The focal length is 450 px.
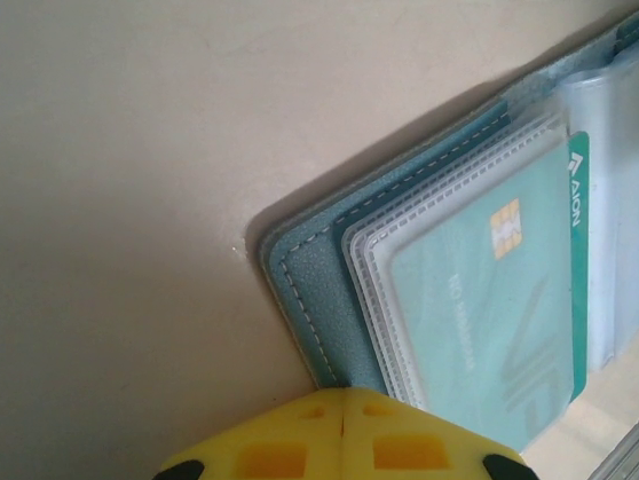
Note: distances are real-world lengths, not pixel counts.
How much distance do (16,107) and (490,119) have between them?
0.255ft

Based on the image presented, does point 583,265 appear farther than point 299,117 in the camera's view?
Yes

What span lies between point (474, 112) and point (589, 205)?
0.04 metres

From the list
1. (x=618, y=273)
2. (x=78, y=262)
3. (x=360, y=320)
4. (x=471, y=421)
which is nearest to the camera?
(x=78, y=262)

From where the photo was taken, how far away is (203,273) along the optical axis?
2.67 inches

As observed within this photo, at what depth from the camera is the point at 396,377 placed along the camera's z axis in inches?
3.48

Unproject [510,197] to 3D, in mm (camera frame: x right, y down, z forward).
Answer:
(37, -8, 87)

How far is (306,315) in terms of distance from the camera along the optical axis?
78 mm

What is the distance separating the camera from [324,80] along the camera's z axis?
0.226 feet

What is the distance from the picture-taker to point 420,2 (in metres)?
0.07

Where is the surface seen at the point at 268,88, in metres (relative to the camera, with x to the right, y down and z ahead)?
(-0.007, -0.022, 0.064)

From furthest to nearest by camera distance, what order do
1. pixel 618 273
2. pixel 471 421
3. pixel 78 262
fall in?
pixel 618 273 → pixel 471 421 → pixel 78 262

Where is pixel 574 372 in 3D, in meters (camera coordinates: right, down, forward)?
(0.076, 0.040, 0.130)

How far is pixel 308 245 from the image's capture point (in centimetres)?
7.4

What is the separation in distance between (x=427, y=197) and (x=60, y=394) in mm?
63

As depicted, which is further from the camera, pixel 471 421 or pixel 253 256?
pixel 471 421

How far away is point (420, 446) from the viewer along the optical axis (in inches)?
2.74

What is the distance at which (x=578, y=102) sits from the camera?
0.10 metres

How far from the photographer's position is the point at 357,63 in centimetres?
7.1

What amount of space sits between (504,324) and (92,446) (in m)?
0.08

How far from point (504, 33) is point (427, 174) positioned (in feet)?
0.11
